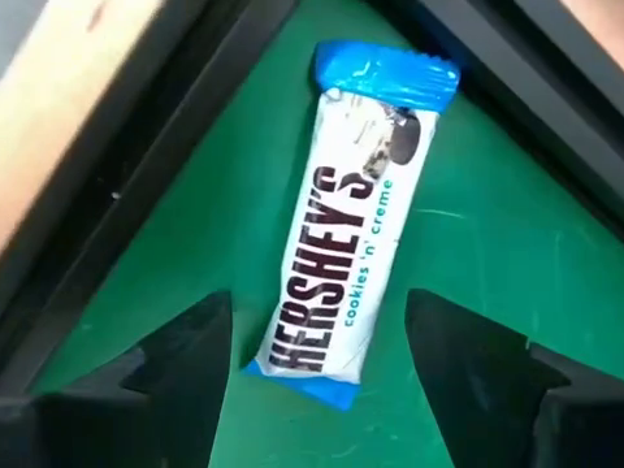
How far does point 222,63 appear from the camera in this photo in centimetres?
9.2

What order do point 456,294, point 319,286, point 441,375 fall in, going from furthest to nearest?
point 456,294 > point 319,286 > point 441,375

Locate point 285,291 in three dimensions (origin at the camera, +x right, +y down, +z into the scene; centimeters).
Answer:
(-0.7, 1.5, 11.0)

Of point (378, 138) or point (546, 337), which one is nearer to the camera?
point (378, 138)

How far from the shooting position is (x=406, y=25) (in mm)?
105

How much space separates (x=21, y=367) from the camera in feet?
0.327

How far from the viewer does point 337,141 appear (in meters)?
0.105

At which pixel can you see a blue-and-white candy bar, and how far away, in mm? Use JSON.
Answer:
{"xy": [351, 265], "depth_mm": 109}

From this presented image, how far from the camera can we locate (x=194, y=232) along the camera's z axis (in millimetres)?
111

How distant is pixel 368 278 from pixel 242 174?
42mm

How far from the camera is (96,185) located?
0.302 ft

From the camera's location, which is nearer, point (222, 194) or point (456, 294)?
point (222, 194)

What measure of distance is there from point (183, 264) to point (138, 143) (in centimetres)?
3.6

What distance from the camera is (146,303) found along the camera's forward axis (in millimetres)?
115

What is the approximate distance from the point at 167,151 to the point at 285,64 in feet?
0.119

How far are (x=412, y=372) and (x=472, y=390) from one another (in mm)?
60

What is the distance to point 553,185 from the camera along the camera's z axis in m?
0.126

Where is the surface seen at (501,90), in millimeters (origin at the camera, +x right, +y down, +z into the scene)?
(47, -36, 107)
